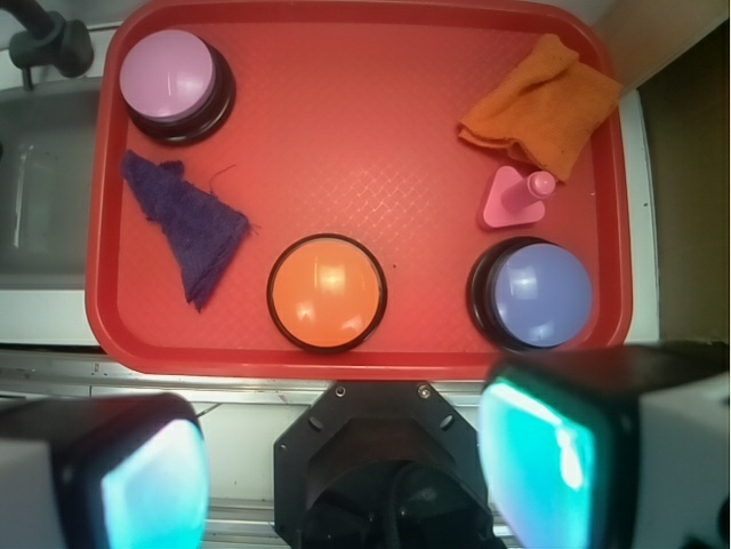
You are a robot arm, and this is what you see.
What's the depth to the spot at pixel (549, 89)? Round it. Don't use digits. twenty-seven centimetres
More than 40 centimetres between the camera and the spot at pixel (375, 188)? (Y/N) N
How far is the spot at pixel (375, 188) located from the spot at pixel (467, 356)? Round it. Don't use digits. fifteen centimetres
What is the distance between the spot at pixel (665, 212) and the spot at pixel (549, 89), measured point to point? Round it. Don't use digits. fourteen centimetres
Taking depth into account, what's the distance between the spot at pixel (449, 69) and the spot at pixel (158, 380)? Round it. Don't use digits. thirty-four centimetres
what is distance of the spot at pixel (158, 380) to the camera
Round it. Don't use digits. twenty-nine centimetres
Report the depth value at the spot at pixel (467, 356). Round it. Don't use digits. twenty-eight centimetres
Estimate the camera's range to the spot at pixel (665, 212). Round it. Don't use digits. twenty-nine centimetres
